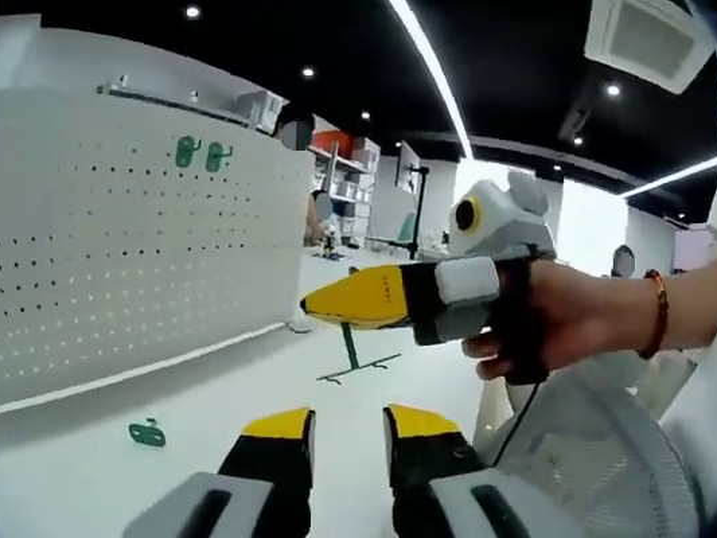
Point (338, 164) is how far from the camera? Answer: 423 centimeters.
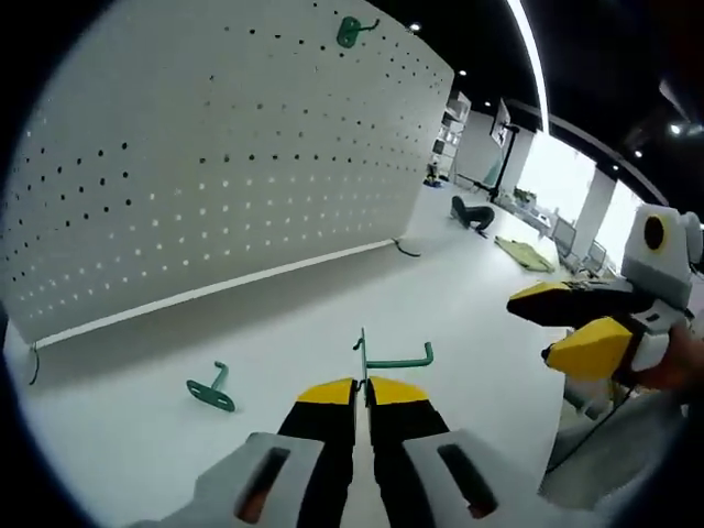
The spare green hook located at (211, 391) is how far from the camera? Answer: 13 centimeters.
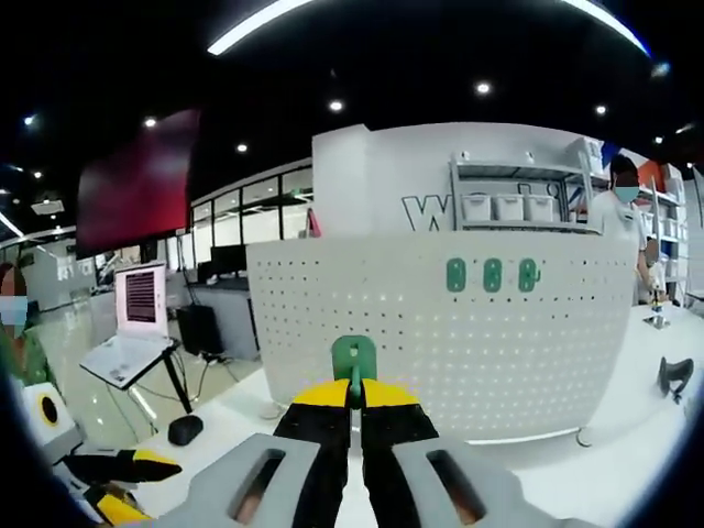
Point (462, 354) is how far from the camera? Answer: 30 centimeters.
